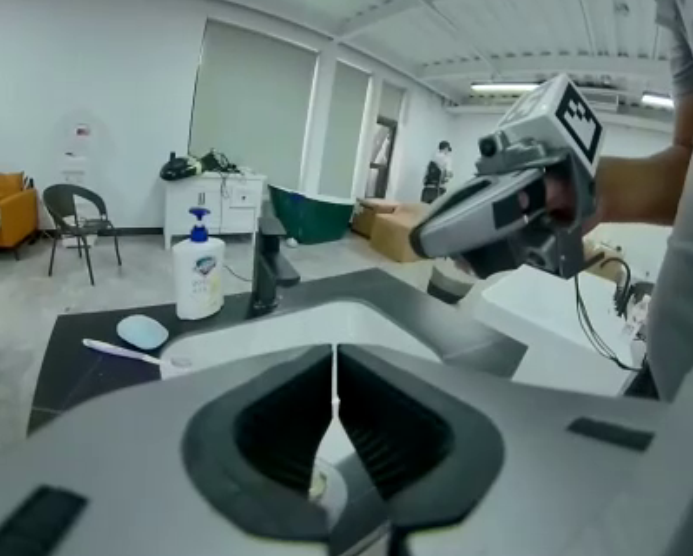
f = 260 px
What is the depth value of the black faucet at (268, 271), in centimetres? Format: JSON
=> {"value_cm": 43.8}
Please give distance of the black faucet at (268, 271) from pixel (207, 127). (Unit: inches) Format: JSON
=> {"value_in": 112.8}
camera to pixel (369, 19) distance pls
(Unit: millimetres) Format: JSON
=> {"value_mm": 2028}
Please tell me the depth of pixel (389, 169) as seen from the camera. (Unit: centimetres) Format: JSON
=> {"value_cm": 438.4}
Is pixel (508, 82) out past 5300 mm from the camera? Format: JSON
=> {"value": false}
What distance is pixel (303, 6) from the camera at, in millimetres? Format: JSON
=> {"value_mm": 1953}
